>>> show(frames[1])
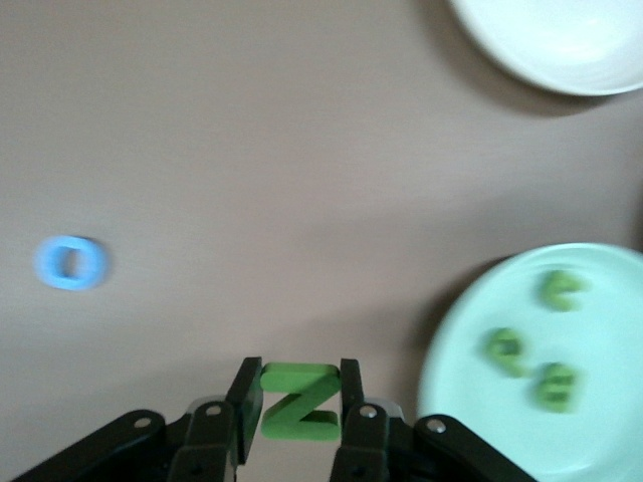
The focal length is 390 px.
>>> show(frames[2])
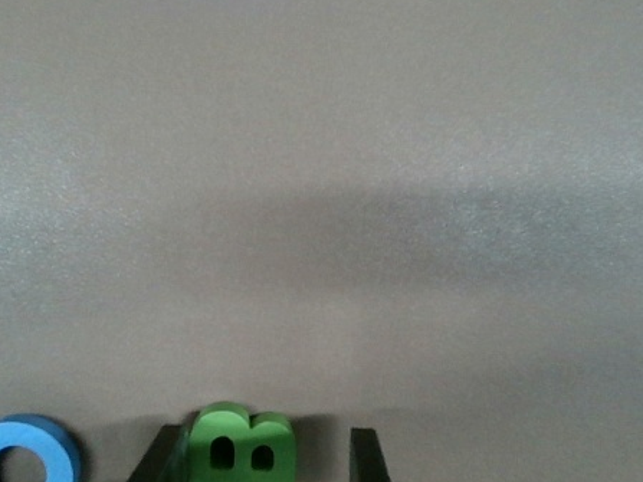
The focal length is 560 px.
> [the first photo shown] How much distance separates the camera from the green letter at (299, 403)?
15.2 cm.
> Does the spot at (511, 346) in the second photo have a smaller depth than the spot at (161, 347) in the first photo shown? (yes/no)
Yes.
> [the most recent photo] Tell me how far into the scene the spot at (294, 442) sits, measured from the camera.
15.8 cm.
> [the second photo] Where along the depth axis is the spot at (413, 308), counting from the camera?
17.1 cm.
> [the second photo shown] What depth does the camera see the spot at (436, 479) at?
17.2 cm.
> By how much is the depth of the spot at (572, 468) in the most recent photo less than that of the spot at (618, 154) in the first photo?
8.9 cm.
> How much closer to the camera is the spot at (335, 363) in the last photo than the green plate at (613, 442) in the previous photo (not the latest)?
9.1 cm.
